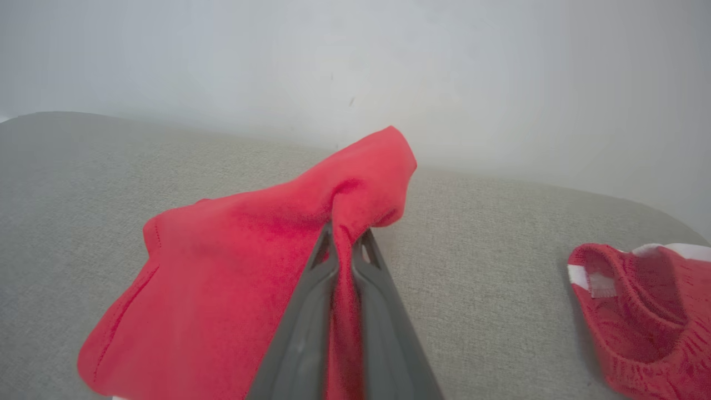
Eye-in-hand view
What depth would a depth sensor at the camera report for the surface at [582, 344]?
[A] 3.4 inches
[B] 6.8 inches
[B]

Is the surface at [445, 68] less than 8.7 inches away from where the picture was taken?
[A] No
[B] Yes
[A]

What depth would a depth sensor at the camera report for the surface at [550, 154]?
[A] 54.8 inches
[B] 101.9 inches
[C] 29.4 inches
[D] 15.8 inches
[D]

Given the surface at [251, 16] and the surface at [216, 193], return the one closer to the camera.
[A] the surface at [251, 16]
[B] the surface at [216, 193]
[B]

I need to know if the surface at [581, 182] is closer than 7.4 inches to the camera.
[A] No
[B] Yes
[A]

